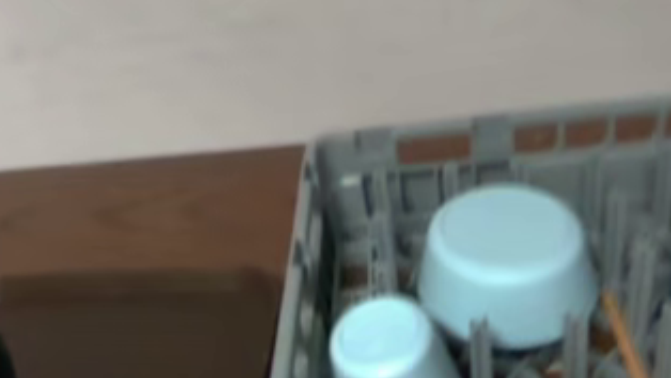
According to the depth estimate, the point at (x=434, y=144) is 570 mm from the camera.
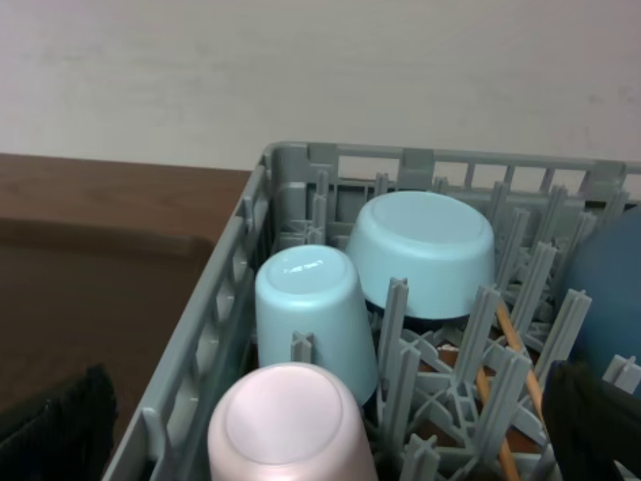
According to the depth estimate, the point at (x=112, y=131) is 615 mm from the camera.
